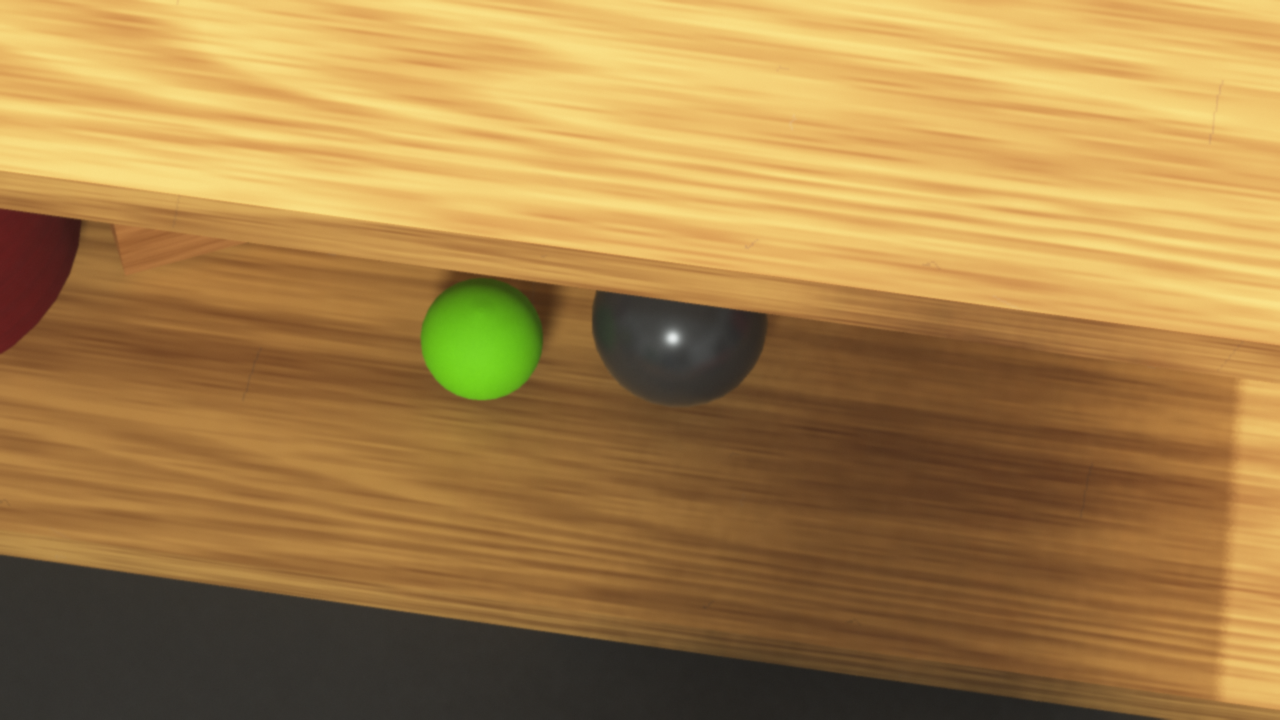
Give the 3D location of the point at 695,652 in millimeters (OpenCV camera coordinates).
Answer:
(13, 66, 772)

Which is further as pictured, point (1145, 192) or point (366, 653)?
point (366, 653)

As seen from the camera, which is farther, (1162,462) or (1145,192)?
(1162,462)

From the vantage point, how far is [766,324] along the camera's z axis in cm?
76.8

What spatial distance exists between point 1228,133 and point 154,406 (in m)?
0.271

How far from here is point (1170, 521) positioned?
2.542ft

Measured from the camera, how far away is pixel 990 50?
0.636 metres

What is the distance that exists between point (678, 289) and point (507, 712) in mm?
173

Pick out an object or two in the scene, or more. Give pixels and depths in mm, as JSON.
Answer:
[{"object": "ball", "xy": [481, 339], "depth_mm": 761}]

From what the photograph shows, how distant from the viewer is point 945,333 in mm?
623

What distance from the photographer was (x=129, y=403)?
2.561 ft

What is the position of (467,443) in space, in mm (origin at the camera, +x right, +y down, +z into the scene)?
(-39, 19, 779)

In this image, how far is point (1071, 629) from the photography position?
2.500 ft

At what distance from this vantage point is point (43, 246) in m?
0.770

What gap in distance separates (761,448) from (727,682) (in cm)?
5.4

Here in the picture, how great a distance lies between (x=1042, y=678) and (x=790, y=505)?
2.70 inches

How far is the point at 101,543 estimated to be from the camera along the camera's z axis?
765 millimetres
